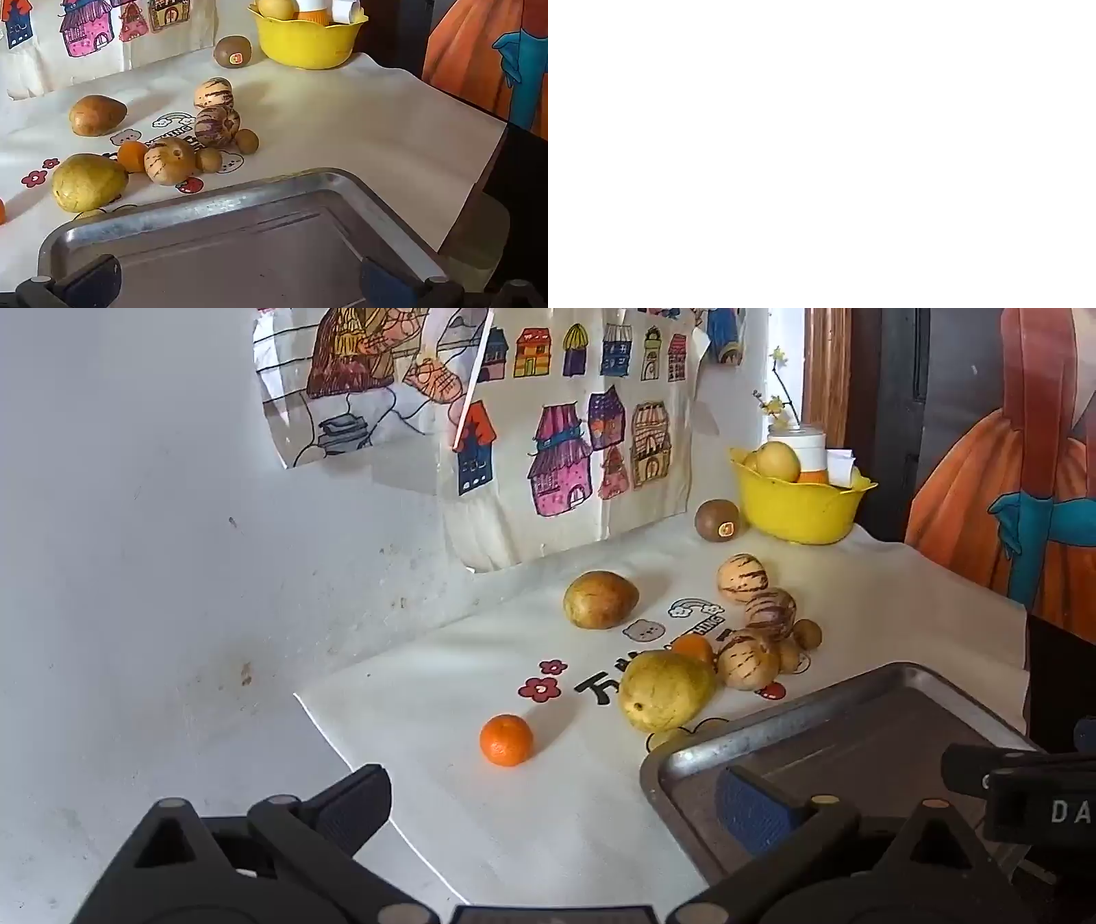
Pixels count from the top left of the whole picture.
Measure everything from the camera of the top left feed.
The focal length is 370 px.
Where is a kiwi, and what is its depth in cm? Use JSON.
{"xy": [232, 51], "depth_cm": 60.0}
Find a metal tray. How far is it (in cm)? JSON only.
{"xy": [157, 219], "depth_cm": 32.2}
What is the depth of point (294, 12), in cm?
55.9
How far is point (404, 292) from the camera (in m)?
0.09
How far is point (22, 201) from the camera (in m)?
0.34
